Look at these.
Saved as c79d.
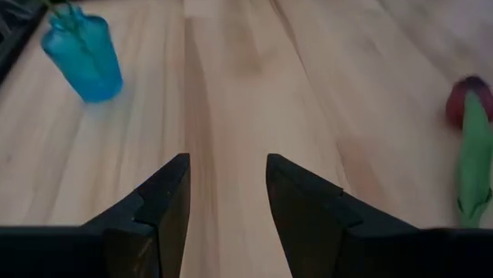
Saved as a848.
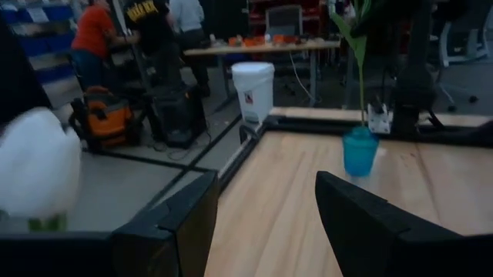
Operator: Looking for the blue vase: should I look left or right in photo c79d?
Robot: left
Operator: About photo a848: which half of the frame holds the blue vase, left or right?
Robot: right
